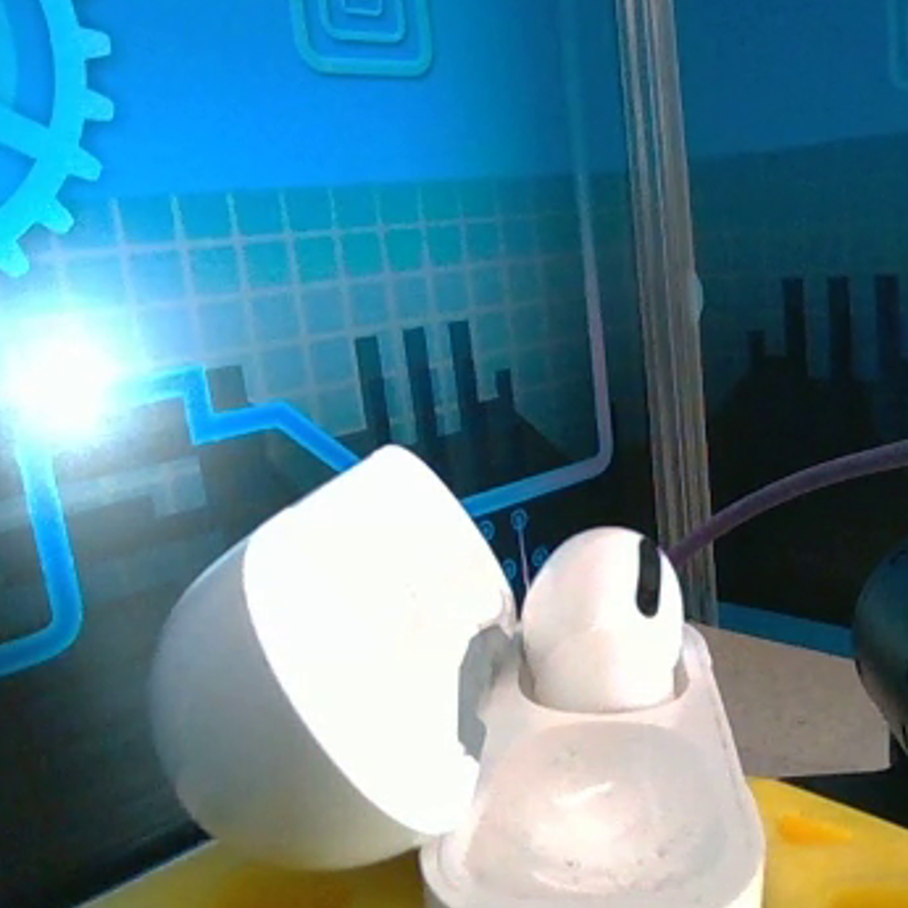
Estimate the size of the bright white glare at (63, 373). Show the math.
Real size ≈ 6.4 cm
Edge pixels: (50, 440), (71, 332)
Size in pixels = √((71 - 50)² + (440 - 332)²) = 110 px
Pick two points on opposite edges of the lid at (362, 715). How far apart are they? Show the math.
Real size ≈ 2.1 cm
Edge pixels: (250, 538), (437, 833)
Size in pixels = √((437 - 250)² + (833 - 538)²) = 349 px
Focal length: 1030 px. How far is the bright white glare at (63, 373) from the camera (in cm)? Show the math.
Depth = focal length · real size / size in pixels = 1030 · 6.4 / 110 = 59.9 cm
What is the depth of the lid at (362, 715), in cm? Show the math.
Depth = focal length · real size / size in pixels = 1030 · 2.1 / 349 = 6.2 cm
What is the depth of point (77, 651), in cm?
61.2
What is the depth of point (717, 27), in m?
0.857
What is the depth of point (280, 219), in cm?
68.5
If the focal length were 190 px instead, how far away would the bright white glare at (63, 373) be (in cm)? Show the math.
Depth = focal length · real size / size in pixels = 190 · 6.4 / 110 = 11.1 cm
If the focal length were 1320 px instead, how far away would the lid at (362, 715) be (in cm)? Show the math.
Depth = focal length · real size / size in pixels = 1320 · 2.1 / 349 = 7.9 cm
